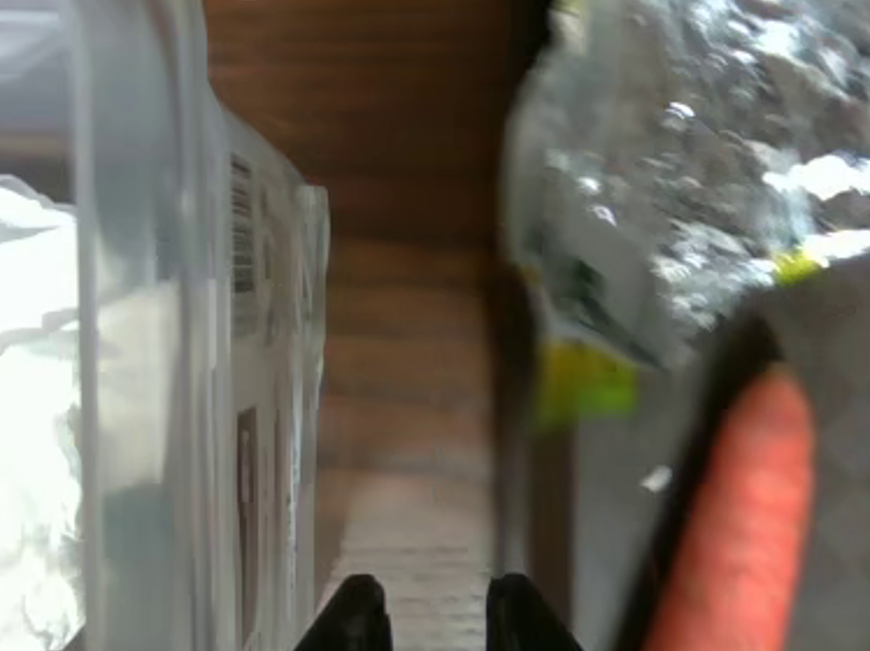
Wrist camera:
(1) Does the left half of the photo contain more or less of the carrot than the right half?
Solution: Less.
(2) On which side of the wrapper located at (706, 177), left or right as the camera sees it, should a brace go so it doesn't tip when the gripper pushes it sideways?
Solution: Right.
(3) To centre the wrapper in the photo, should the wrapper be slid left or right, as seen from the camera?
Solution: Left.
